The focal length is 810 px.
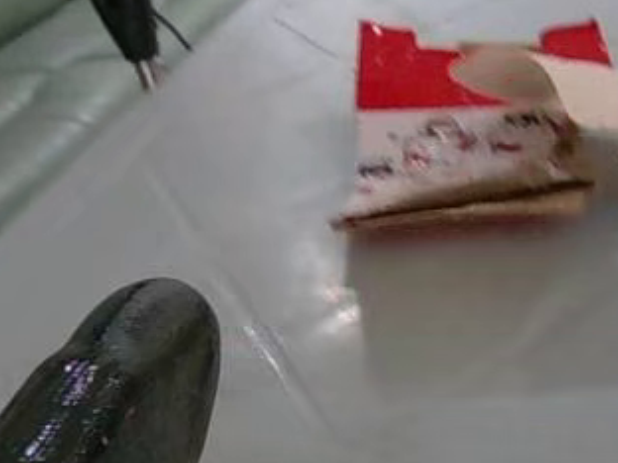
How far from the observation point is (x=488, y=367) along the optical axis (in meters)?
0.21

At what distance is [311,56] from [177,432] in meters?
0.36

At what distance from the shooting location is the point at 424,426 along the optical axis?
0.640 ft

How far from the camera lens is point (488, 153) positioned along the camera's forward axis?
30.0cm

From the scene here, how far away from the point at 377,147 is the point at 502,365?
0.13 meters

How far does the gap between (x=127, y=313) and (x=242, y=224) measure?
0.20 meters

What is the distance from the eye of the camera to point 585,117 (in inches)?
9.54

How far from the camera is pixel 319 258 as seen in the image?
26.8 cm

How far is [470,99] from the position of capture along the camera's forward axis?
1.090 ft

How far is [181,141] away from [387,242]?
136 millimetres

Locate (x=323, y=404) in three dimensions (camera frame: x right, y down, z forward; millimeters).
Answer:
(4, 45, 209)

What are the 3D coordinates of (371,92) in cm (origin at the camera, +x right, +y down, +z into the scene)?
(2.7, -5.9, 34.4)

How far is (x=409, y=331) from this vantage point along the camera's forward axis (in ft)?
0.74

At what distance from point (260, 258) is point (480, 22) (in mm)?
232

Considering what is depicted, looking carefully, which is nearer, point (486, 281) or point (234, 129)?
point (486, 281)

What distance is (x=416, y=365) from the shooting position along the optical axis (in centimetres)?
21.4

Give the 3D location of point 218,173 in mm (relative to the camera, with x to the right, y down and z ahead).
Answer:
(-36, -23, 334)

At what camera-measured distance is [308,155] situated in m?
0.33

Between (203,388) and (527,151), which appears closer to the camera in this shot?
(203,388)

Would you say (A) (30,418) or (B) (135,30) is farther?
(B) (135,30)

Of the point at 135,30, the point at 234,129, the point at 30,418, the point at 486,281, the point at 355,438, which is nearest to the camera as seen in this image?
the point at 30,418

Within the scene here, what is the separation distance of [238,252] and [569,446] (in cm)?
13.8

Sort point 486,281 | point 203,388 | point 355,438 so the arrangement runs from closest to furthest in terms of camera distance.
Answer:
point 203,388
point 355,438
point 486,281
